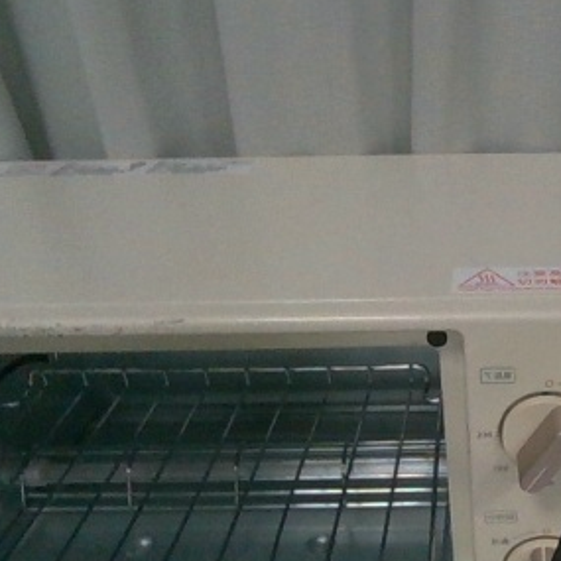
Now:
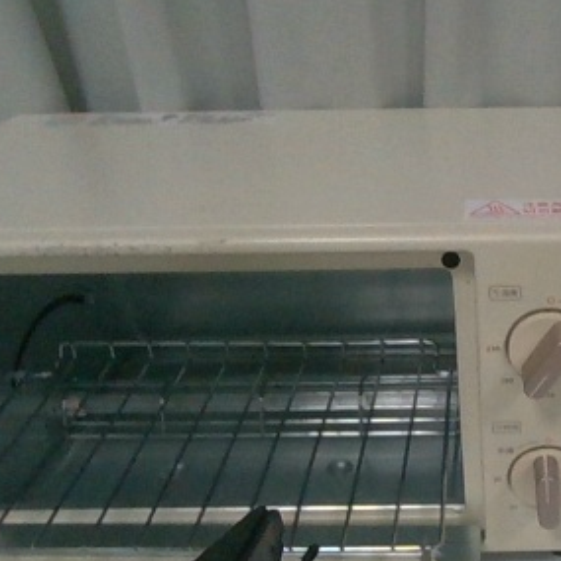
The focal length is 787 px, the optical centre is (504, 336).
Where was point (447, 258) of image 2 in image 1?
[434, 337]
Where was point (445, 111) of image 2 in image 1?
[435, 158]
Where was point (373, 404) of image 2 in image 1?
[348, 474]
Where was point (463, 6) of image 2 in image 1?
[453, 46]
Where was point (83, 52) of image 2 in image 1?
[46, 93]
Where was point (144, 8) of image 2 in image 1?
[109, 49]
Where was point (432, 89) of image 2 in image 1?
[420, 133]
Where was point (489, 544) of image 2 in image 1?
out of view
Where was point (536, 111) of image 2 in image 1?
[532, 156]
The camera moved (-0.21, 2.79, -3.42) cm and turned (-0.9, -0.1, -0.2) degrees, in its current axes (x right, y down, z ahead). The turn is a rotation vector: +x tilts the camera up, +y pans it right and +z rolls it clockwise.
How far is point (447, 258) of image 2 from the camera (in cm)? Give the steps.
Same point in image 1: (434, 337)
Lens distortion: small
Corrected for the turn = (434, 337) rotated by (0.9, 0.1, 0.2) degrees = (435, 324)
Disparity in y = 324 − 258 = 66 px
Pixels from centre = 324 − 336 = -12 px
Depth = (focal length × move down − pixels from centre × move ahead) / disparity = (787 × 2.79 − (-12) × (-3.42)) / 66 = (2195.73 − 41.04) / 66 = 2154.69 / 66 = 32.6 cm
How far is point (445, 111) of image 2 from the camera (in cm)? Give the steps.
Same point in image 1: (435, 158)
Lens distortion: small
Corrected for the turn = (435, 158) rotated by (0.9, 0.1, 0.2) degrees = (437, 145)
Disparity in y = 145 − 111 = 34 px
Pixels from centre = 145 − 336 = -191 px
Depth = (focal length × move down − pixels from centre × move ahead) / disparity = (787 × 2.79 − (-191) × (-3.42)) / 34 = (2195.73 − 653.22) / 34 = 1542.51 / 34 = 45.4 cm
